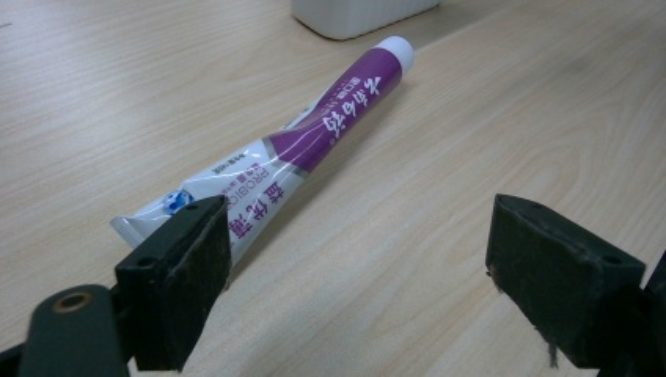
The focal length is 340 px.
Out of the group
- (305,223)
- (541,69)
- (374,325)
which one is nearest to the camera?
(374,325)

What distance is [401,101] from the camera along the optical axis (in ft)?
0.746

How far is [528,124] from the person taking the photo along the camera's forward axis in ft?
0.733

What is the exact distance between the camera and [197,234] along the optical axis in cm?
7.5

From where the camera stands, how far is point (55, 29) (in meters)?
0.245

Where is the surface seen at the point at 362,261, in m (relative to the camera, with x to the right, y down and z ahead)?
(0.013, 0.032, 0.151)

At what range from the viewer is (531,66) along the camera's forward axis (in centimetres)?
27.1

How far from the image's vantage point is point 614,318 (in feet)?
0.208

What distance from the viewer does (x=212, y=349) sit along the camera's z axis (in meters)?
0.123

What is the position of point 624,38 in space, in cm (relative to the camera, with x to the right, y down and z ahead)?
(27.5, -14.2, 32.0)

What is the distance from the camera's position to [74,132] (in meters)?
0.183

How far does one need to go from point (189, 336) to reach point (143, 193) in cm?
11.6

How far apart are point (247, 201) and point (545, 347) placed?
13.3cm

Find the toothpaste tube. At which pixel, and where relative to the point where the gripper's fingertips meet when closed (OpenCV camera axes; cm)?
[299,148], offset (-2.5, -2.6, 4.3)

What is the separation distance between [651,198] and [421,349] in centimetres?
16.7

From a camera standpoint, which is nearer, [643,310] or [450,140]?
[643,310]

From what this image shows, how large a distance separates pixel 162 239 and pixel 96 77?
0.201 metres

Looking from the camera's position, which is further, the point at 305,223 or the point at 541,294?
the point at 305,223
